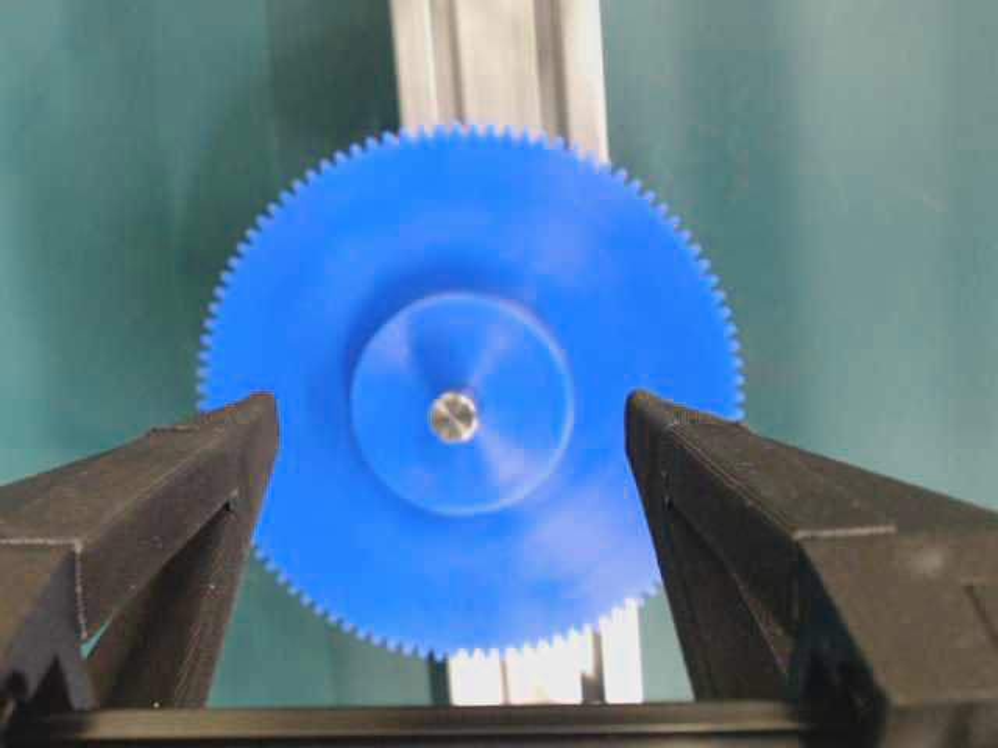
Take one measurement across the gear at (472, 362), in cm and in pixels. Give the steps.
Real span ≈ 14.6 cm
Edges: (345, 627), (573, 154)
Span in pixels = √((573 − 345)² + (627 − 154)²) = 525 px
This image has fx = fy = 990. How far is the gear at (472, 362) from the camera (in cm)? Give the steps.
Distance from the camera = focal length × real span ÷ span in pixels = 990 × 14.6 ÷ 525 = 27.5 cm
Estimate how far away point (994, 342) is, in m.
0.305
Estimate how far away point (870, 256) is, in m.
0.305
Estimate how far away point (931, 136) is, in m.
0.299
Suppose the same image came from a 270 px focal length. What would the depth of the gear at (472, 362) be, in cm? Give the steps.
Distance from the camera = focal length × real span ÷ span in pixels = 270 × 14.6 ÷ 525 = 7.5 cm
